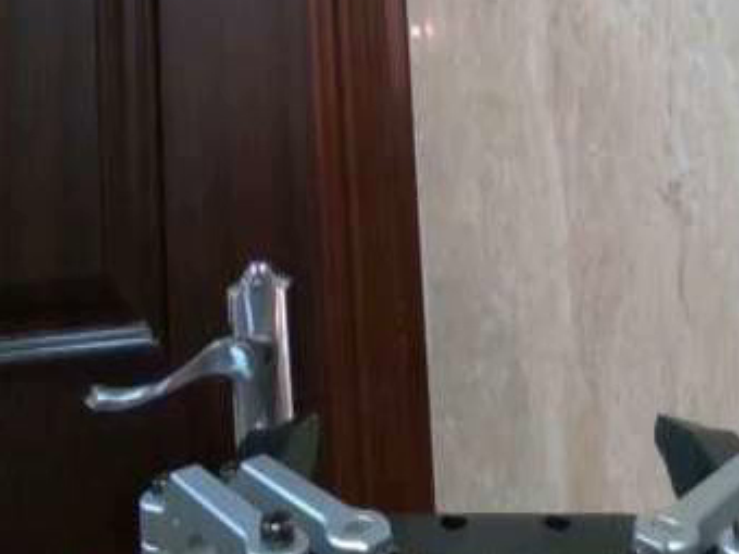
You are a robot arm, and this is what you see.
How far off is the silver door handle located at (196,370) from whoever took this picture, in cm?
Its depth is about 45.6 cm.
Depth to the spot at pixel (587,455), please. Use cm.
That's 37.9 cm.
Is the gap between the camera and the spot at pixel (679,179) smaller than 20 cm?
no
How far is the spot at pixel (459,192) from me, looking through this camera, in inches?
Around 15.2 in.
